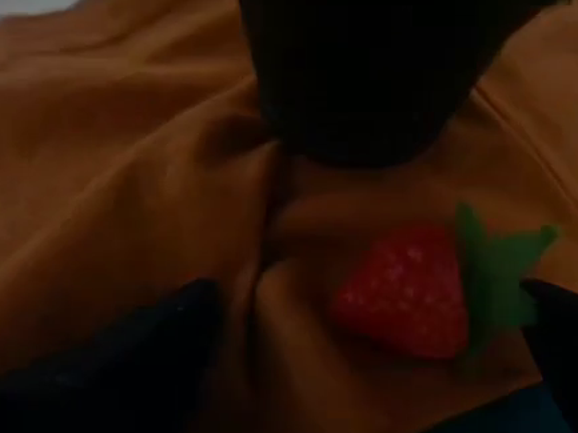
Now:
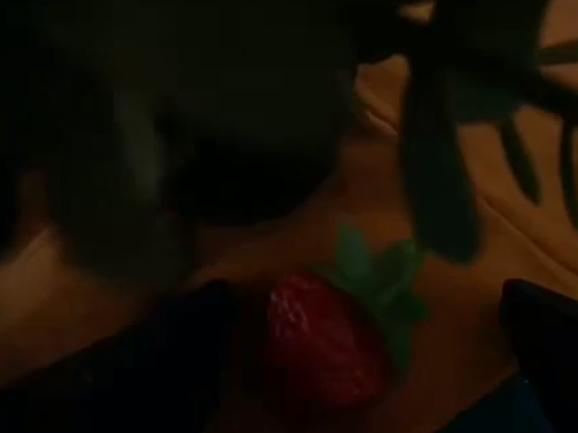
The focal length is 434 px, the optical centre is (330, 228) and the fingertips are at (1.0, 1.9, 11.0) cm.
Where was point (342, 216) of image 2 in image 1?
[439, 186]
